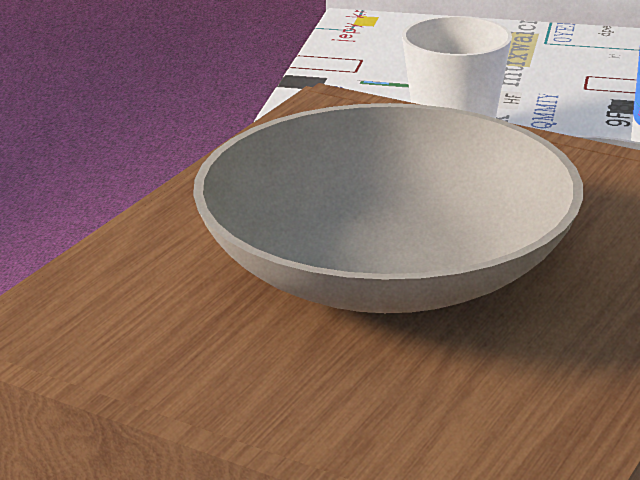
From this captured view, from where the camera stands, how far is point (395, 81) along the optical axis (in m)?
1.334

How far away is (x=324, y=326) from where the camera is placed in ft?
1.452

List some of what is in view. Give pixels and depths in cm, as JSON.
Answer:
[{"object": "cup", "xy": [457, 72], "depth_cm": 114.6}]

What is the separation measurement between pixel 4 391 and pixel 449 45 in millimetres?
847

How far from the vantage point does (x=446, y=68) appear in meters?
1.146

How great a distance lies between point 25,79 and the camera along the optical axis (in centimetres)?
343.7

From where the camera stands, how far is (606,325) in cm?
44.0

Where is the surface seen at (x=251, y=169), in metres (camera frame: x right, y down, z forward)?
(-0.023, -0.024, 0.492)

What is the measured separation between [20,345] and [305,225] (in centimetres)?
10.6

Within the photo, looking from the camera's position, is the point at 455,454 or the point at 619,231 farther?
the point at 619,231

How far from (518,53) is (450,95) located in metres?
0.251

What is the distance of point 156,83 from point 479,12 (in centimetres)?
197.3

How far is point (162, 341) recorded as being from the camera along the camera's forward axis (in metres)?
0.437

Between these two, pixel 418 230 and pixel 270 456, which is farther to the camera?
pixel 418 230

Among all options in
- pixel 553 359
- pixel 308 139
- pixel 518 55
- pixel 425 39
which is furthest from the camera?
pixel 518 55

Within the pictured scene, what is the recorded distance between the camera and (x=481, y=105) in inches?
46.06

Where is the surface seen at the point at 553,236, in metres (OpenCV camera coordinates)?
(0.068, -0.001, 0.428)

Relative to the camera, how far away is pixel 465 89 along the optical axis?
1156 mm
